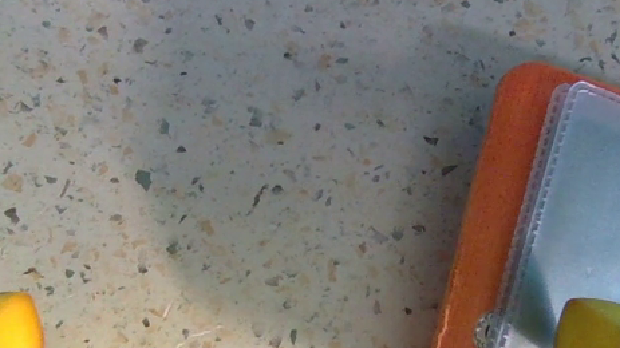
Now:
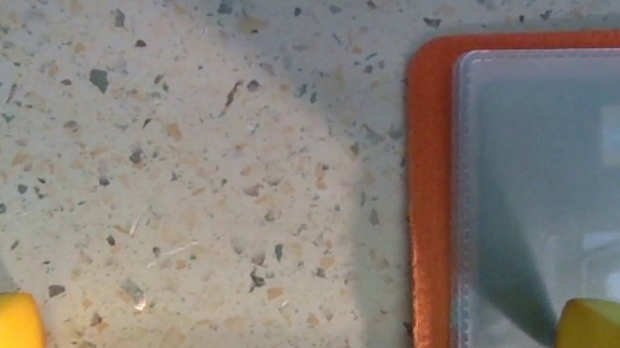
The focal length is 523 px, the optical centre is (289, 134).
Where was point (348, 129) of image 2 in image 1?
[357, 229]
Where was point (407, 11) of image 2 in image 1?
[410, 130]
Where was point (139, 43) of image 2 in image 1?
[180, 149]
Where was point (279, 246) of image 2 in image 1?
[293, 331]
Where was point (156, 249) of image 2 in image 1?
[185, 331]
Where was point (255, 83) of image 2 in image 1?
[278, 187]
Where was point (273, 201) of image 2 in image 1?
[290, 291]
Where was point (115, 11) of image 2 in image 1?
[161, 120]
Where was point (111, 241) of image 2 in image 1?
[146, 323]
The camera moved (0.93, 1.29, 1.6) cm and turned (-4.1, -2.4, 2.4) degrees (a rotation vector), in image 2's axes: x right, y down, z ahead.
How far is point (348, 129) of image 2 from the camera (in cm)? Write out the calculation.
Match in image 1: (357, 229)
Lens distortion: small
Corrected for the turn = (357, 229) rotated by (4.1, 2.4, -2.4) degrees = (382, 188)
Parallax in y = 188 - 129 = 59 px
Pixels from centre = 188 - 134 = 54 px
Depth = (focal length * move down - pixels from centre * move ahead) / parallax = (523 * 1.29 - 54 * 1.6) / 59 = (674.67 - 86.4) / 59 = 588.27 / 59 = 10.0 cm
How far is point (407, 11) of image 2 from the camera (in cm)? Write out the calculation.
Match in image 1: (410, 130)
Lens distortion: small
Corrected for the turn = (410, 130) rotated by (4.1, 2.4, -2.4) degrees = (433, 87)
Parallax in y = 87 - 11 = 76 px
Pixels from centre = 87 - 134 = -47 px
Depth = (focal length * move down - pixels from centre * move ahead) / parallax = (523 * 1.29 - (-47) * 1.6) / 76 = (674.67 - (-75.2)) / 76 = 749.87 / 76 = 9.9 cm
